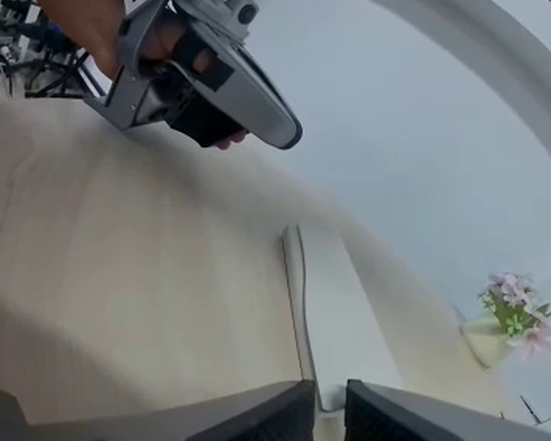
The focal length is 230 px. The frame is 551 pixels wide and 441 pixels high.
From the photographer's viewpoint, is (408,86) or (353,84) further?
(353,84)

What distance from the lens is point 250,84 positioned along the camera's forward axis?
0.17 metres

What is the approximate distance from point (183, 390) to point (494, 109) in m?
0.98

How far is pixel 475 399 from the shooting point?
0.574 feet

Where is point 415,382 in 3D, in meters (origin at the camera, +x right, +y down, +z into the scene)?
(0.118, 0.140, 0.150)

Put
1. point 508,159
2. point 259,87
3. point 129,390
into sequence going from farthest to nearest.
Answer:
point 508,159
point 259,87
point 129,390

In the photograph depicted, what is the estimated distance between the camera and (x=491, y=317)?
0.29 metres

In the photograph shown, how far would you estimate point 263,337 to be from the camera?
11.9cm

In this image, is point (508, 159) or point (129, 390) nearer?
point (129, 390)

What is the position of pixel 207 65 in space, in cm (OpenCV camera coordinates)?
(-5.2, -11.0, 16.3)

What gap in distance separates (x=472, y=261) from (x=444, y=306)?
15.34 inches

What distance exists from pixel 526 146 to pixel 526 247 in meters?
0.36

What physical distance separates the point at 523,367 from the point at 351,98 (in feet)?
3.98

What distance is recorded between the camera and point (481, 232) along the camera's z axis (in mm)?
617

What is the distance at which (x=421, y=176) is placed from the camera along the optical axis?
0.71 m

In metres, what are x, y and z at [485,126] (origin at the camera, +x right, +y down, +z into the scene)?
(0.653, -0.350, 0.579)

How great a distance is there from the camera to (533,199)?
20.11 inches

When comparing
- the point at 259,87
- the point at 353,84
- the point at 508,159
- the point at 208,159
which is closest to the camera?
the point at 259,87

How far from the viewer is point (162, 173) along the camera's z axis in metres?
0.19

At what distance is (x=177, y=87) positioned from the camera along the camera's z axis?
7.84 inches

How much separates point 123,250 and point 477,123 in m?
0.93

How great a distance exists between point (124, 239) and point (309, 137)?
86.4 cm
